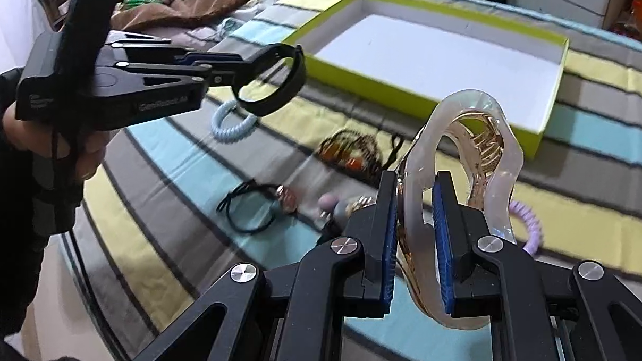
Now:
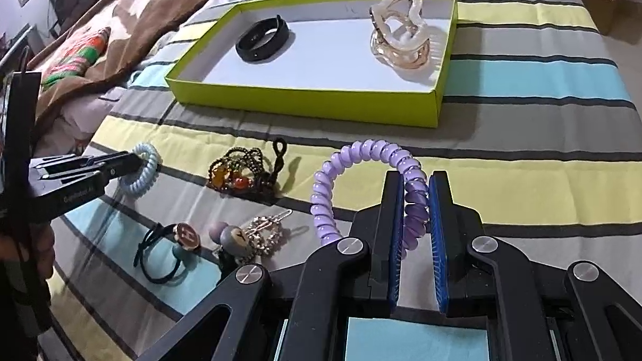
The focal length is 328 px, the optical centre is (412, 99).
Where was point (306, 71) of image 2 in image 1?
[421, 76]
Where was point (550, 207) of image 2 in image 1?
[604, 248]
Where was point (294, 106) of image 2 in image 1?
[413, 108]
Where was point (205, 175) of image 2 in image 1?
[315, 146]
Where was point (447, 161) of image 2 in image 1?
[536, 191]
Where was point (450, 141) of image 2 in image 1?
[541, 175]
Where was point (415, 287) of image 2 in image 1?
hidden
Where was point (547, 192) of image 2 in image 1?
[604, 236]
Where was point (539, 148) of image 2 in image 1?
[607, 199]
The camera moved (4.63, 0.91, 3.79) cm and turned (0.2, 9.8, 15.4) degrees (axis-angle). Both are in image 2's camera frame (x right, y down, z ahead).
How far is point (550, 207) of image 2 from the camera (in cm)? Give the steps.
Same point in image 1: (604, 248)
Lens distortion: too large to triangulate
Depth by eye ≈ 17.0 cm
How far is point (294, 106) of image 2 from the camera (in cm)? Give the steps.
Same point in image 1: (413, 108)
Lens distortion: too large to triangulate
Depth by eye ≈ 23.9 cm
